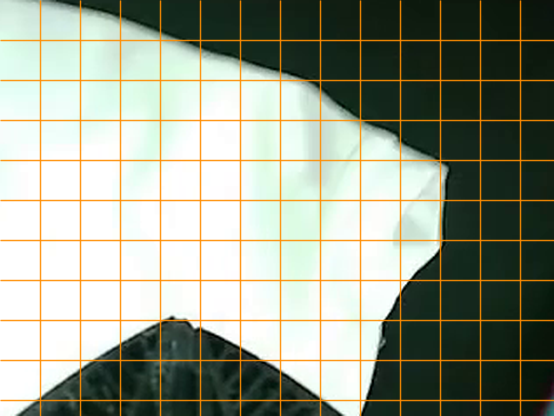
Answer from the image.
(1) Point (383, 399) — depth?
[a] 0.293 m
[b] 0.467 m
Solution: a
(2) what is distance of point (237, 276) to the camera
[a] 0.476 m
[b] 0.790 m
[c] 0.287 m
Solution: c
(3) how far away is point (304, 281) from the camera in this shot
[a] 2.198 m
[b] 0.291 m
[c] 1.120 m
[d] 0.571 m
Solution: b
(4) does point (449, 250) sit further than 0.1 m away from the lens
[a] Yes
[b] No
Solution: a
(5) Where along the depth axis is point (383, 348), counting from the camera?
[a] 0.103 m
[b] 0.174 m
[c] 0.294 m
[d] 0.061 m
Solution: c
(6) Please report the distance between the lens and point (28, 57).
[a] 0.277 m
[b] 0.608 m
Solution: a
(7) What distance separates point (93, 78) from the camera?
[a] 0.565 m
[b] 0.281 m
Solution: b
